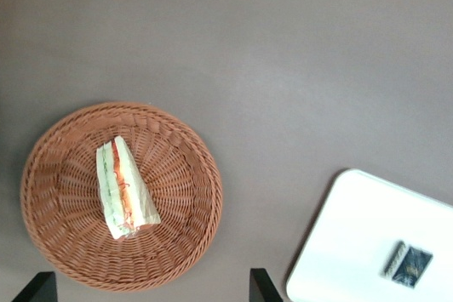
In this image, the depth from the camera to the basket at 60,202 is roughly 52.1cm.
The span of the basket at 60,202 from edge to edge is 29.3cm.
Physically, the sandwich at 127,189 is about 13.6cm in length.
